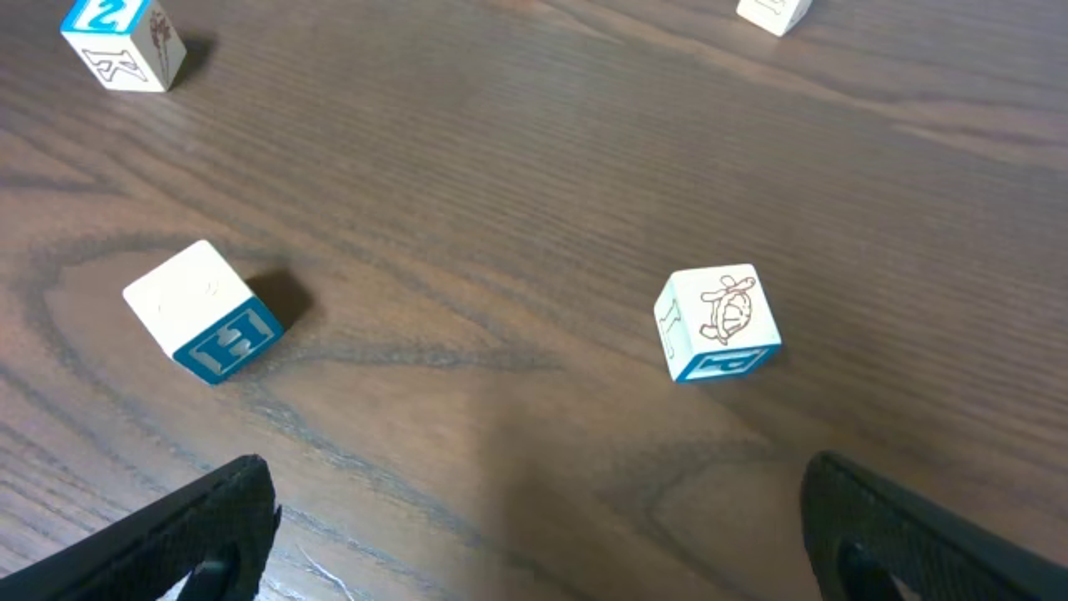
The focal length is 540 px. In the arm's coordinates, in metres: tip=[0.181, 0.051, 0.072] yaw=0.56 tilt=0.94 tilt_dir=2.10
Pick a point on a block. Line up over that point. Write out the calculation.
Block: pixel (212, 326)
Going straight down, the gripper lands at: (518, 543)
Gap right in the picture ~ -0.096 m
Gap up in the picture ~ 0.057 m
Picture right, in the arm's axes = (cos(yaw), sin(yaw)) = (cos(0.56), sin(0.56)) = (0.847, 0.531)
Picture up, in the arm's axes = (-sin(yaw), cos(yaw)) = (-0.531, 0.847)
Move = gap right * picture right + gap up * picture up = -0.096 * (0.847, 0.531) + 0.057 * (-0.531, 0.847) = (-0.112, -0.003) m
Target = tip + move = (0.181, 0.051) + (-0.112, -0.003) = (0.069, 0.048) m
Distance to move = sqrt((-0.112)**2 + (-0.003)**2) = 0.112 m
Lined up to begin with (within 0.02 m)? 0.112 >= 0.02, so no
